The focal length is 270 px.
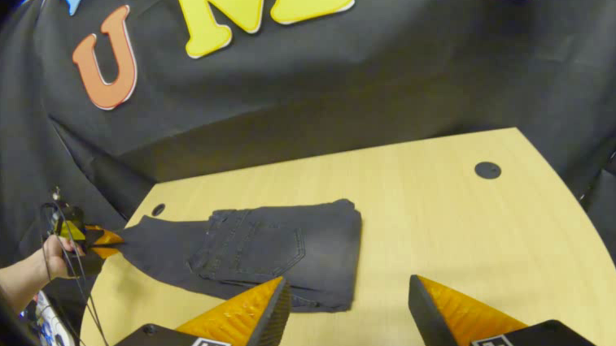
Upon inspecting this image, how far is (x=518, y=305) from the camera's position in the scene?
0.722ft

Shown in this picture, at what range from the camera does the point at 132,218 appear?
76.8 centimetres

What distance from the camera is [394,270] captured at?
0.35 m

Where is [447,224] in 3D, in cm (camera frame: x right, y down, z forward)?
(22.4, 9.7, 37.7)

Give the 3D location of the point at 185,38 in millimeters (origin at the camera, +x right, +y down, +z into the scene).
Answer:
(-296, -347, 487)

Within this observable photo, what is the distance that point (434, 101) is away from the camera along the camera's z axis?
0.49 metres

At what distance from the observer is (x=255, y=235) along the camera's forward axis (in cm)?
44.5

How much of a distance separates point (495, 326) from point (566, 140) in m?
0.71

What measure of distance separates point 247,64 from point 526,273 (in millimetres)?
667

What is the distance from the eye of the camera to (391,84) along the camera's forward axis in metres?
0.49

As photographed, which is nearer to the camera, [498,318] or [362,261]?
[498,318]

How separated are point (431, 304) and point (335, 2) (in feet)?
1.75

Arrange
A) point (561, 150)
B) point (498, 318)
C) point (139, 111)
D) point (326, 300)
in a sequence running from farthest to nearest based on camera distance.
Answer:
point (139, 111), point (561, 150), point (326, 300), point (498, 318)

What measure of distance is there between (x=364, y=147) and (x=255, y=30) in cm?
39.3

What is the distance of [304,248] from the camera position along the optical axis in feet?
1.29

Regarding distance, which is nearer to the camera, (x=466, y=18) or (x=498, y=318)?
(x=498, y=318)

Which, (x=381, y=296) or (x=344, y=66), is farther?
(x=344, y=66)

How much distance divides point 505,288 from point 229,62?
0.69 meters

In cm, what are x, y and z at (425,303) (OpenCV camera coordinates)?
(5.7, 7.5, 10.7)

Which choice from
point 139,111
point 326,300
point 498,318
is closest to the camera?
point 498,318

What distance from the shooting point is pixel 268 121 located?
0.60 metres

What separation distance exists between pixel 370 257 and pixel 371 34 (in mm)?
457

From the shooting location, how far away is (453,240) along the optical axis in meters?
0.35
